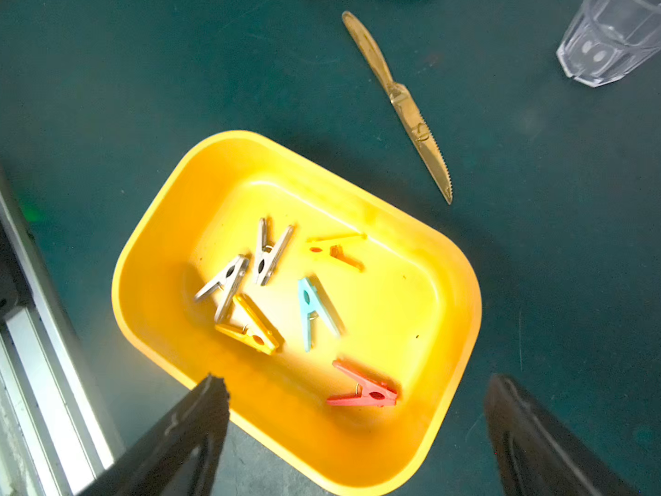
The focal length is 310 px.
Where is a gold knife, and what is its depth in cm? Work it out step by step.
Location: (398, 94)
Endpoints: (350, 13), (451, 188)
Apparent size = √((451 − 350)² + (188 − 13)²) = 202 px
True size ≈ 21.7 cm
Distance from the camera = focal length × true size / apparent size = 310 × 21.7 / 202 = 33.3 cm
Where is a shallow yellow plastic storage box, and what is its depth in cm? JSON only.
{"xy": [407, 305], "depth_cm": 27.1}
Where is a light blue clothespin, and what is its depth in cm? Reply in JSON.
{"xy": [309, 301], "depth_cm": 27.4}
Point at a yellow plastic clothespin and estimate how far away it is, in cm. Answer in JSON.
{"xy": [257, 334], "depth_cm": 27.0}
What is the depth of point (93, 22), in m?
0.38
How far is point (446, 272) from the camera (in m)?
0.25
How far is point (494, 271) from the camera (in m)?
0.28
